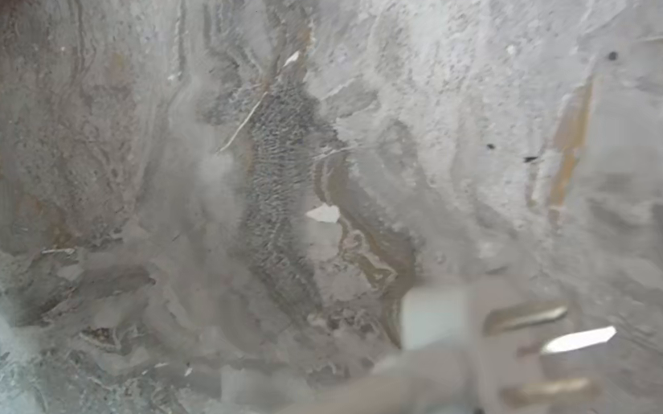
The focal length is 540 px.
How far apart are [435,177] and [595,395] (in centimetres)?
9.1

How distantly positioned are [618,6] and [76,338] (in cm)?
25.0

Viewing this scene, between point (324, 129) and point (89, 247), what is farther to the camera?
point (89, 247)

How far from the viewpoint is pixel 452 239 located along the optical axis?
0.203m

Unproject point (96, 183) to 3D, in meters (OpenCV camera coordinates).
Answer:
(-0.101, -0.011, 0.241)

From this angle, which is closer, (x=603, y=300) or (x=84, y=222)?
(x=603, y=300)

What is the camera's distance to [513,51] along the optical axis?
0.203 m

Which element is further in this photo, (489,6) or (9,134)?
(9,134)

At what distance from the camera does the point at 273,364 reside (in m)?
0.216

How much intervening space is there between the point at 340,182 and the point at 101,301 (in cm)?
11.0

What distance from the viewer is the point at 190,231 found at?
0.229 m

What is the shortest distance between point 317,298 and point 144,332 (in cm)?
7.3

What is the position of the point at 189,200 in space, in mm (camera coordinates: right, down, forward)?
(-58, -4, 230)

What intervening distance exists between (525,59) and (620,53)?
0.035 m

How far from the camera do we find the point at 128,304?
0.232 m

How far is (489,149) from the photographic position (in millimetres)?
202

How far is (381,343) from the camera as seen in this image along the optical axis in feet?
0.676

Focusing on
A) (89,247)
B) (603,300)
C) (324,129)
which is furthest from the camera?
(89,247)

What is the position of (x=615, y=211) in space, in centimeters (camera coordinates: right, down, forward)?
(10.4, 0.1, 18.9)

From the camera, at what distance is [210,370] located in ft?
0.727

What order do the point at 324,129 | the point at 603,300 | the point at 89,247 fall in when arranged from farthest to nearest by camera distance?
the point at 89,247 → the point at 324,129 → the point at 603,300

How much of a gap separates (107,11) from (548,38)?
194 millimetres

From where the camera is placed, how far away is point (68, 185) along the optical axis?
24.4 cm
